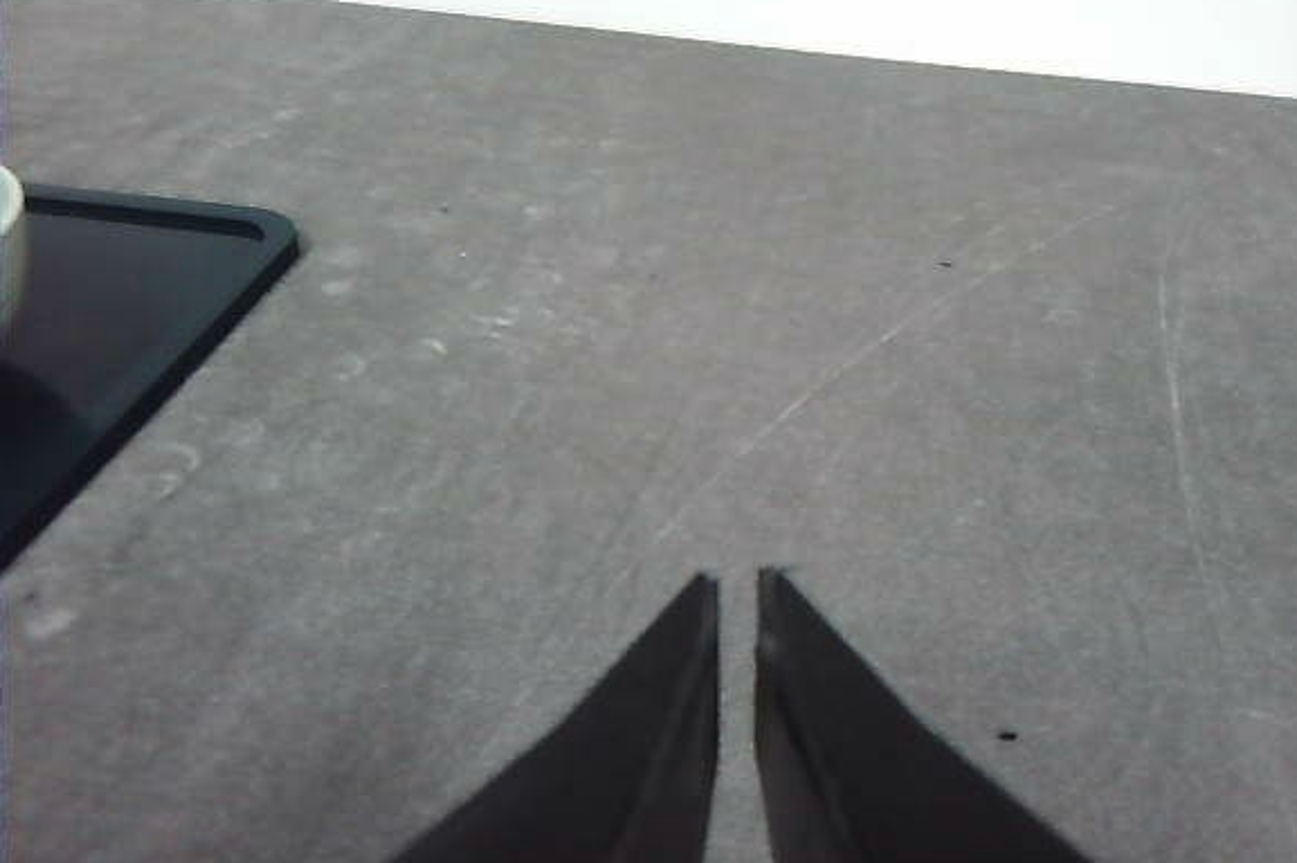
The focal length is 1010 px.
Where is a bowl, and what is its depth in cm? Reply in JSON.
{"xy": [10, 194], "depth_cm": 31.0}
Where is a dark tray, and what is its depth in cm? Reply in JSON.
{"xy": [140, 279], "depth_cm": 38.1}
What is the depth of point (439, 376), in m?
0.355
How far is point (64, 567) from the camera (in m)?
0.270
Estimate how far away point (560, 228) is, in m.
0.454
